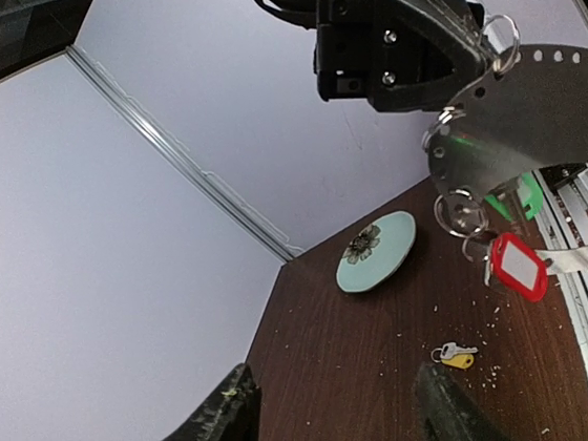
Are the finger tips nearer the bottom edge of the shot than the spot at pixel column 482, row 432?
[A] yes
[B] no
B
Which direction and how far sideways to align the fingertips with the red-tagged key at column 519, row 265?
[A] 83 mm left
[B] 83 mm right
B
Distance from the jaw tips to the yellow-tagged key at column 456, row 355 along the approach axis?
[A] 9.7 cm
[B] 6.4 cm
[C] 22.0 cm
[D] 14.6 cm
C
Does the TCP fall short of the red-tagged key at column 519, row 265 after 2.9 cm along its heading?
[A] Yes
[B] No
A
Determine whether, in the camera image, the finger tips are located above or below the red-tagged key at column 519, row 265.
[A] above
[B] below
B
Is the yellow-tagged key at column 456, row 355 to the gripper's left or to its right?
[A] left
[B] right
B
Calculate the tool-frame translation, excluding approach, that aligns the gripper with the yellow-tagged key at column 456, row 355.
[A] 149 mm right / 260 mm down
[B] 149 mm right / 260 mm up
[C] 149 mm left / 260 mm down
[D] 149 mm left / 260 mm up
A
